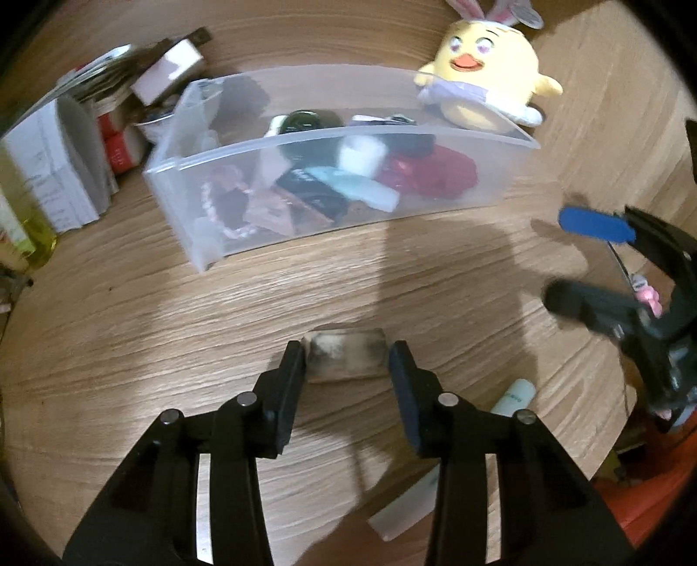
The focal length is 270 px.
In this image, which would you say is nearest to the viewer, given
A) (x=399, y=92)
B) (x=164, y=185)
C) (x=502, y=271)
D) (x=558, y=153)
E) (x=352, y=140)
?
(x=164, y=185)

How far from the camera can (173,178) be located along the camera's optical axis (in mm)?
91

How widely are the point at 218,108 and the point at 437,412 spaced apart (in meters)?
0.276

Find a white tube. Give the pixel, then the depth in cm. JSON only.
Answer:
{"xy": [412, 504], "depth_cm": 8.2}

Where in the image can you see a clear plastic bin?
(340, 174)

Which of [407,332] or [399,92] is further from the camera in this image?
[399,92]

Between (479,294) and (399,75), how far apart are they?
0.238m

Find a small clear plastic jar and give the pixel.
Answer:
[346,354]

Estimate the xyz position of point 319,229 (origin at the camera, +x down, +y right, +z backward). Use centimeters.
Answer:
(-3.3, -1.8, -16.7)

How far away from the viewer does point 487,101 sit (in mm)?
216

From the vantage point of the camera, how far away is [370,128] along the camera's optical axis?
11.3cm

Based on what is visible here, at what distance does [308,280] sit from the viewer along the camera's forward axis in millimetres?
153

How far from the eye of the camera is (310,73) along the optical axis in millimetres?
193

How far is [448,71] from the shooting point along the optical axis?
0.805 ft

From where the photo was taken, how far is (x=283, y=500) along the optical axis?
88 millimetres

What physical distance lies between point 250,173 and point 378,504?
16.4 cm

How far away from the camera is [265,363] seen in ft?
0.407

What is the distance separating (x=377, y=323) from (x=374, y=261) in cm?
4.1

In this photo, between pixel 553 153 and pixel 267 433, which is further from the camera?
pixel 553 153

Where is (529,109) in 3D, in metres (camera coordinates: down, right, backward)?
(-0.208, 0.220, -0.216)
